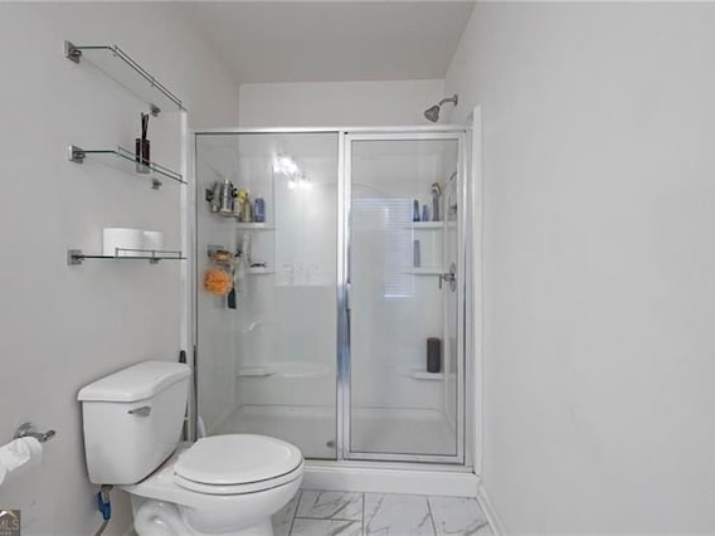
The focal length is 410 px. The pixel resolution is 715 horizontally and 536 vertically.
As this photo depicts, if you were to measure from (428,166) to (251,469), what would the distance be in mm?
1731

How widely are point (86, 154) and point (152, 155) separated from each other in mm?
510

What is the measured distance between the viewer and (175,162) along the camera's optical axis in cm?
208

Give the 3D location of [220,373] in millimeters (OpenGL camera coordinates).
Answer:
(-808, -621, -2413)

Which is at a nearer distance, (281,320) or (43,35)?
(43,35)

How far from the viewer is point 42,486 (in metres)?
1.22

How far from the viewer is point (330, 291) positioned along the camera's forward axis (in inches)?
92.5

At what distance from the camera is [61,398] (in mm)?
1282

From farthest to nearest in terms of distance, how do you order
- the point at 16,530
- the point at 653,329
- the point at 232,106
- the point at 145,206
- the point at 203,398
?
the point at 232,106 > the point at 203,398 > the point at 145,206 > the point at 16,530 > the point at 653,329

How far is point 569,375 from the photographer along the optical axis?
1.16 meters

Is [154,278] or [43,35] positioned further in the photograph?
[154,278]

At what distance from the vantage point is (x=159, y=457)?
150cm

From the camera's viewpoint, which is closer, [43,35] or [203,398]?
[43,35]

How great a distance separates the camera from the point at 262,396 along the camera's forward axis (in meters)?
2.47

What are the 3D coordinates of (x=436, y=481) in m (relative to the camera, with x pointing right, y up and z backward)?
(0.39, -1.07, -2.08)

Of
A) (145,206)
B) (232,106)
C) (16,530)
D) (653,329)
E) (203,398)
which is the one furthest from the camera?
(232,106)

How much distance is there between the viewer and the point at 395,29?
94.8 inches

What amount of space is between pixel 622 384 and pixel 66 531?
1.70m

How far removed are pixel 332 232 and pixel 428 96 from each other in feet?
4.95

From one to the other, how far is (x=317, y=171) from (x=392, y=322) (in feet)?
3.15

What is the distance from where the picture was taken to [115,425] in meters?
1.37

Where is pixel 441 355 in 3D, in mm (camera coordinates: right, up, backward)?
(481, -506, -2401)

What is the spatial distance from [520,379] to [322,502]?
115 cm
